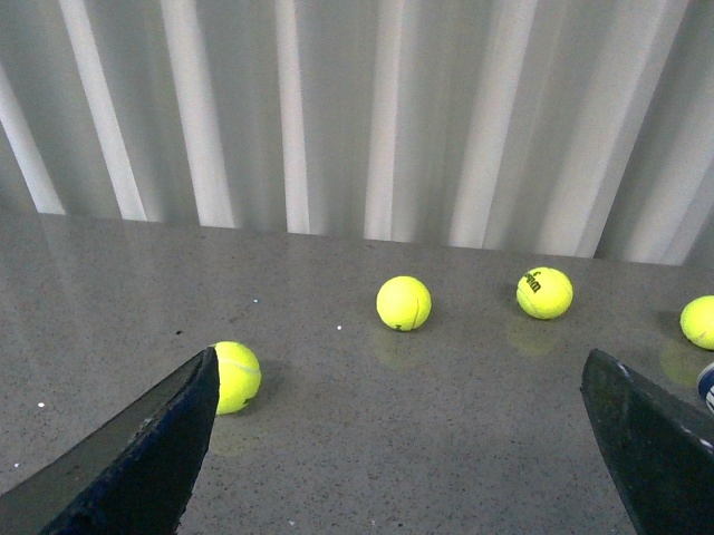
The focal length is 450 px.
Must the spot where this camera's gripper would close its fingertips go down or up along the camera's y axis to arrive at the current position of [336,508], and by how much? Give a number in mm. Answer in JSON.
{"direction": "down", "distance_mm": 168}

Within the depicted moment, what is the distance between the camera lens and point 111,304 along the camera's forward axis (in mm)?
573

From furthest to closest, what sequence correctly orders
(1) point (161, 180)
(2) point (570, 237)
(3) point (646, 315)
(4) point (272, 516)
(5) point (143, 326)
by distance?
(1) point (161, 180), (2) point (570, 237), (3) point (646, 315), (5) point (143, 326), (4) point (272, 516)

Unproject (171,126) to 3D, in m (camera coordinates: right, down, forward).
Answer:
(-0.304, -0.242, 0.726)

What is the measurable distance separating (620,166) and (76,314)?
784 millimetres

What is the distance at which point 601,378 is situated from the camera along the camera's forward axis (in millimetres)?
93

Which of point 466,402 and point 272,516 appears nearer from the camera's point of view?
point 272,516

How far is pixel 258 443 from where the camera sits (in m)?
0.405

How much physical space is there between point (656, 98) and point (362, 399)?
59.0 cm

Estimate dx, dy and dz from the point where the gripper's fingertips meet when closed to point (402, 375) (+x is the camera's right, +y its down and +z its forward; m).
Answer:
(0.041, 0.090, 0.389)

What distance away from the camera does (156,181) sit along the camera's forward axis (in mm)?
788

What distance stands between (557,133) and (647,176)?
0.163 meters

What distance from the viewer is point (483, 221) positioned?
28.82 inches

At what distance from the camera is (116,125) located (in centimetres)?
70.3

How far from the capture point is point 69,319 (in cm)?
54.4

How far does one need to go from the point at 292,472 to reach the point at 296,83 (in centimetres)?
51.6

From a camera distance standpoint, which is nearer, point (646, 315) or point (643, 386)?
point (643, 386)

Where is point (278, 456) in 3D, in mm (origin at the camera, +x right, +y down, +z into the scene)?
(-69, 162, 394)

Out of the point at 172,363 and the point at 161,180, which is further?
the point at 161,180

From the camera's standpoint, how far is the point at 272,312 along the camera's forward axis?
576mm

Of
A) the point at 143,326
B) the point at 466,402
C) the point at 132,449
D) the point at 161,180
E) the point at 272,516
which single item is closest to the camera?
the point at 132,449

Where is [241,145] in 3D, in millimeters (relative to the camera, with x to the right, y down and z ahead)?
(-186, -208, 717)

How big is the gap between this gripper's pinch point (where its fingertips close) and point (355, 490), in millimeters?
312

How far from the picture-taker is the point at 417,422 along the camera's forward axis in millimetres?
436

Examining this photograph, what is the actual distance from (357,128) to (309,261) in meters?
0.215

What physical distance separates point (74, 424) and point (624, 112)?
2.498 ft

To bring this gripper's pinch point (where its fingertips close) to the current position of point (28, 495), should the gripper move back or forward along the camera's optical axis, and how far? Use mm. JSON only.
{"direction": "back", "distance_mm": 42}
